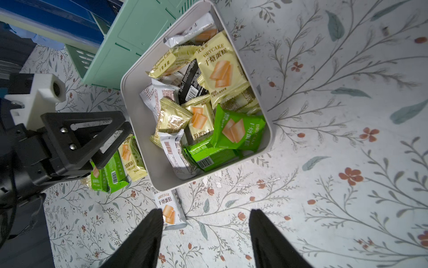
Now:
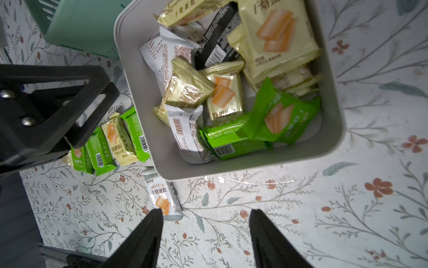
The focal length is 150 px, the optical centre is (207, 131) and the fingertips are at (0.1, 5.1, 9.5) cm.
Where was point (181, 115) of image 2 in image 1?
[169, 138]
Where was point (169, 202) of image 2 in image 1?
[174, 211]
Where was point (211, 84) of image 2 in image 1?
[189, 113]
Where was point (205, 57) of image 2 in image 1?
[185, 94]
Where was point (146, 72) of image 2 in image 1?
[144, 110]
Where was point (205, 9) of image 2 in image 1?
[179, 64]
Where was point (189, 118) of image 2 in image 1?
[175, 140]
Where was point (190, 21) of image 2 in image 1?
[173, 72]
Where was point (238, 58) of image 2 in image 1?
[208, 92]
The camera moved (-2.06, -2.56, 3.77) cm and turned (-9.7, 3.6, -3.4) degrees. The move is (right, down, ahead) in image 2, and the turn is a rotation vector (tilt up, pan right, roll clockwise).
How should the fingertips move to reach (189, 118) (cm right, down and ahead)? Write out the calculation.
Match in image 1: (175, 140)
Lens distortion: small, but non-square pixels can throw off triangulation
Depth: about 16.9 cm
Right of the camera: about -2.1 cm
Down from the camera: about -1.3 cm
From the fingertips = (right, down, depth) - fingertips = (-2.1, -1.3, 16.9) - (0.1, 5.1, 9.5) = (-2.2, -6.4, 7.4) cm
Would closing now pinch that exact spot? no
